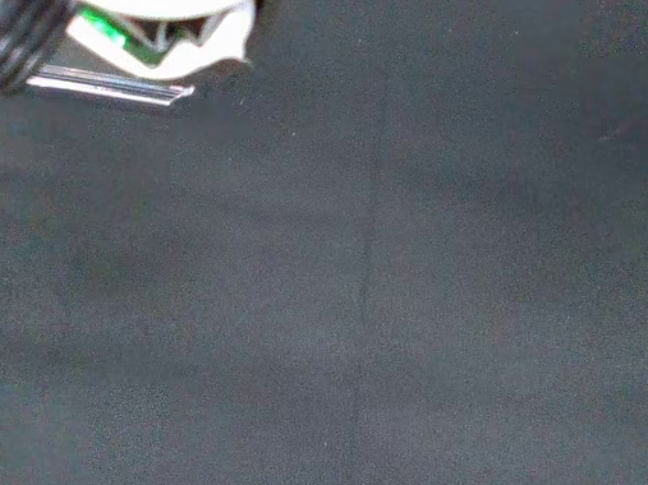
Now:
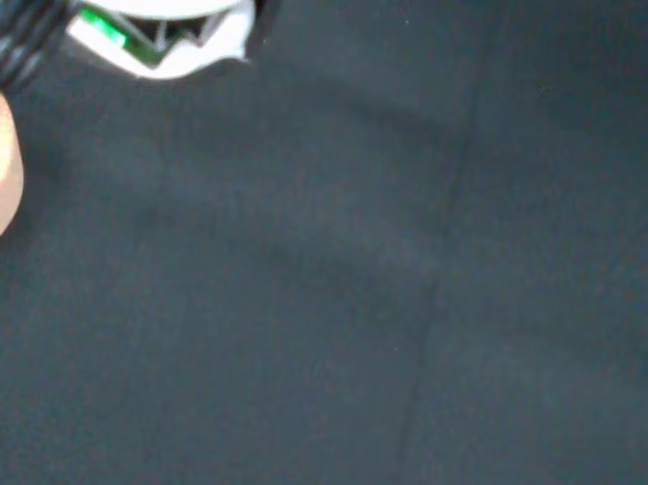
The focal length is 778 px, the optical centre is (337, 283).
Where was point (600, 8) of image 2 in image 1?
[483, 80]
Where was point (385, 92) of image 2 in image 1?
[280, 199]
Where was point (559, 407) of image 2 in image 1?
[513, 470]
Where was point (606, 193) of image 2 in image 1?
[522, 246]
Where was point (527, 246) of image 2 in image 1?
[449, 314]
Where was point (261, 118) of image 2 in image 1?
[159, 248]
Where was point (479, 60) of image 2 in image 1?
[371, 151]
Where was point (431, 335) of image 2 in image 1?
[361, 422]
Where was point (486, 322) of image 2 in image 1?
[418, 397]
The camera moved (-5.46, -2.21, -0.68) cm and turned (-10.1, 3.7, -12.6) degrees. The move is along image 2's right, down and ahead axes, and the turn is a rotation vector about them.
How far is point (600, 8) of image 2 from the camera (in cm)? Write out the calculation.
Match in image 1: (483, 80)
Lens distortion: small
With the camera's turn undone = (483, 80) rotated by (10.1, -3.7, 12.6) degrees = (497, -36)
Shift in x = 497 - 600 = -103 px
Pixels from centre = 497 - 337 = 160 px
Depth = (focal length * move right - pixels from centre * move ahead) / shift = (778 * (-5.46) - 160 * (-0.68)) / (-103) = (-4247.88 - (-108.8)) / (-103) = -4139.08 / (-103) = 40.2 cm
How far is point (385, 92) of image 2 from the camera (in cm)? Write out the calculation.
Match in image 1: (280, 199)
Lens distortion: small
With the camera's turn undone = (280, 199) rotated by (10.1, -3.7, 12.6) degrees = (263, 39)
Shift in x = 263 - 385 = -122 px
Pixels from centre = 263 - 337 = -74 px
Depth = (focal length * move right - pixels from centre * move ahead) / shift = (778 * (-5.46) - (-74) * (-0.68)) / (-122) = (-4247.88 - 50.32) / (-122) = -4298.2 / (-122) = 35.2 cm
